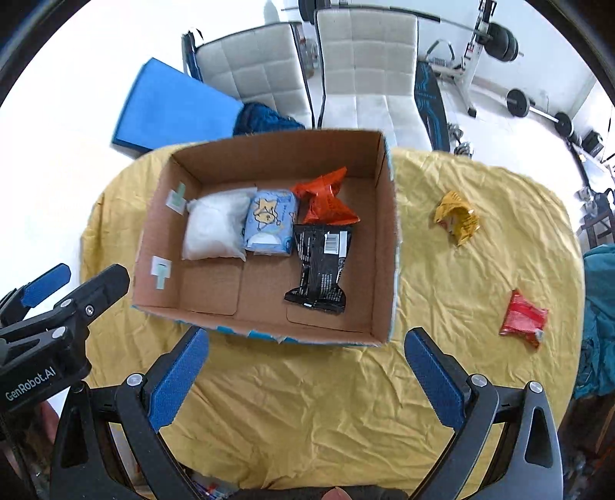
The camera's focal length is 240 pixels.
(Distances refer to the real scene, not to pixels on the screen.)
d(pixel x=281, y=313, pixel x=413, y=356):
25.2 cm
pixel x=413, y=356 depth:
9.6 cm
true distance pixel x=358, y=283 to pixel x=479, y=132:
169.5 cm
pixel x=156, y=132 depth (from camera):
48.9 cm
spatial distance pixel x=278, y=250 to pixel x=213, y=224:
9.9 cm
